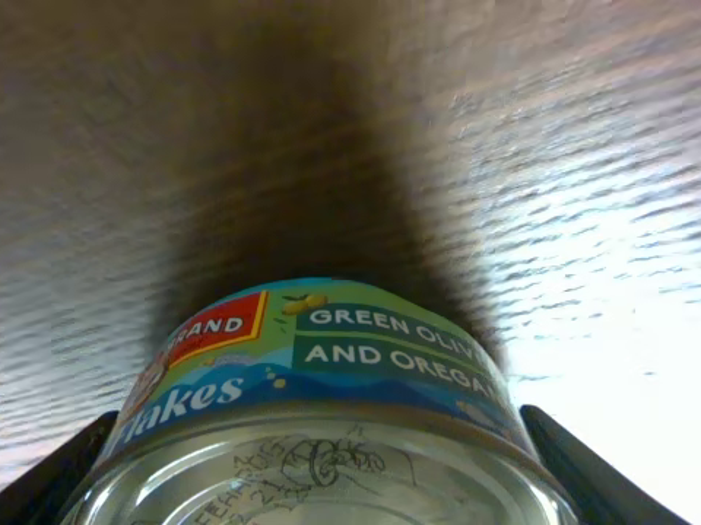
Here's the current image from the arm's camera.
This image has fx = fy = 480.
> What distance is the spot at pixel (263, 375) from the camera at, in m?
0.061
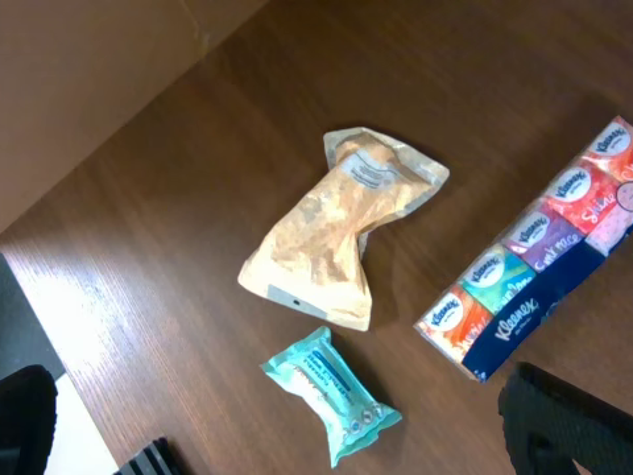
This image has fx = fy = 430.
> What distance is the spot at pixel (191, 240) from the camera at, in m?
0.504
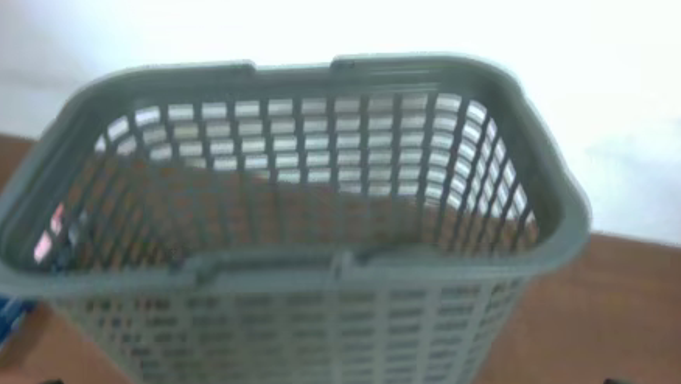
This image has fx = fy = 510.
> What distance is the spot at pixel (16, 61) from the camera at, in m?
0.854
